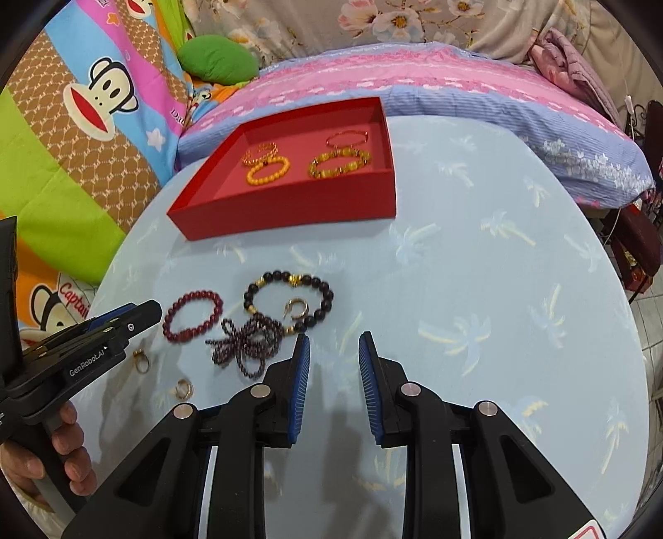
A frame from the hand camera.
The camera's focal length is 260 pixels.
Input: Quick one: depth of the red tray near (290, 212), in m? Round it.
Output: 0.22 meters.
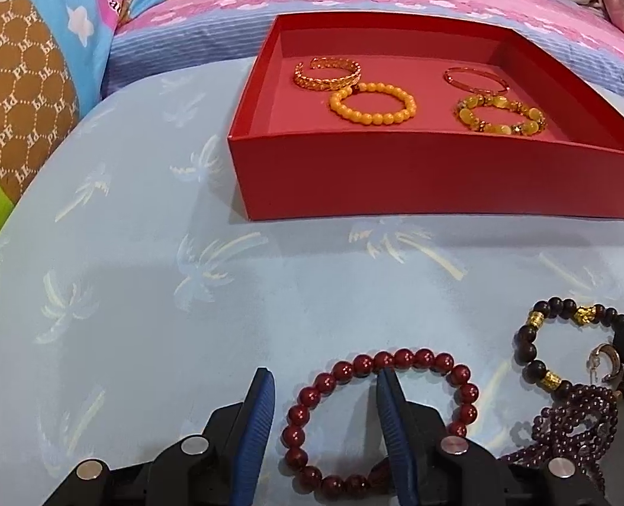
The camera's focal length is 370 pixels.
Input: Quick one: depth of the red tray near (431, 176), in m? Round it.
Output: 0.15 meters.
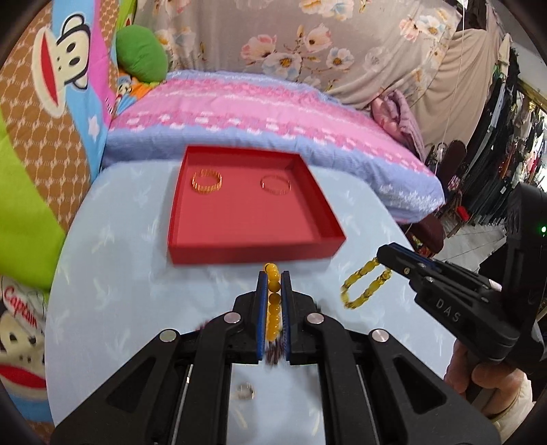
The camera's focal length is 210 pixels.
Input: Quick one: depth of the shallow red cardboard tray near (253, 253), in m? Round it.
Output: 0.26 meters.
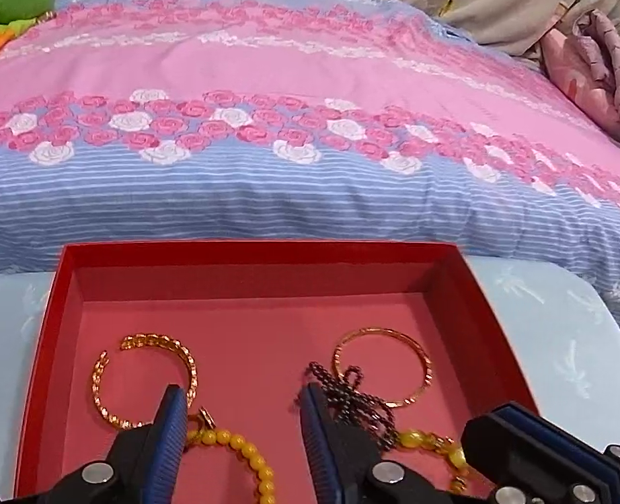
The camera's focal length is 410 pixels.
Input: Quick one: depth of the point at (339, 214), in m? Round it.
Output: 0.31 meters.
